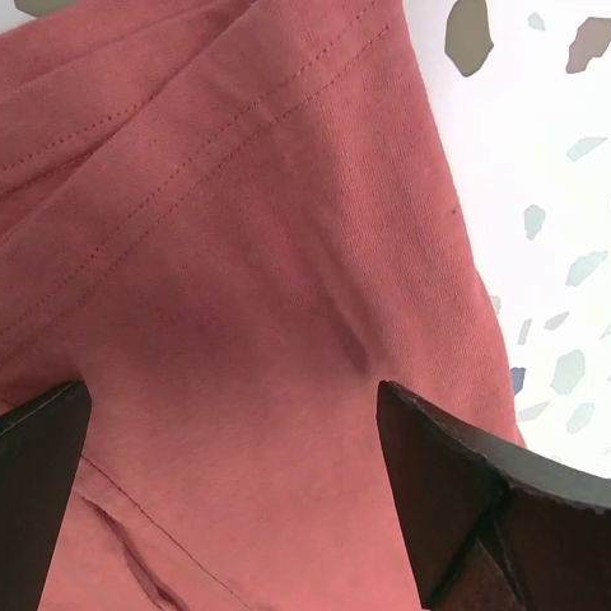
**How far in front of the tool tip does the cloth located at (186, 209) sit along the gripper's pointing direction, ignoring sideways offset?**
Approx. 2.7 centimeters

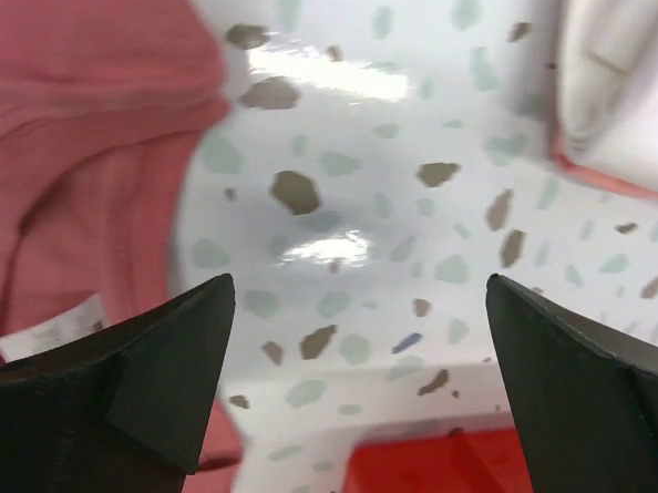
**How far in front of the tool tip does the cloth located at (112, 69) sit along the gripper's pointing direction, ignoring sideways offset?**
Approx. 4.8 centimeters

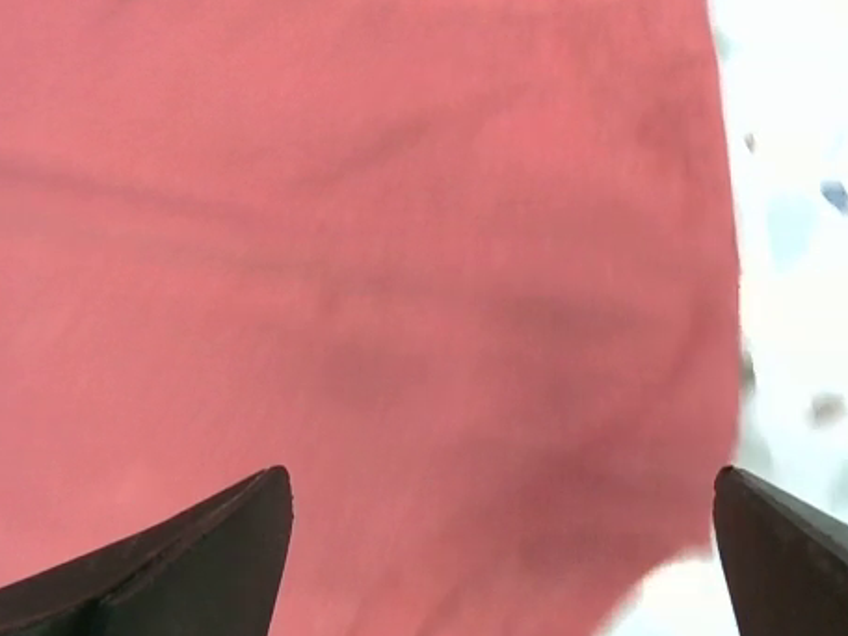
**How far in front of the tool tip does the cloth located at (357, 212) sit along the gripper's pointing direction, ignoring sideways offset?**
Approx. 9.9 centimeters

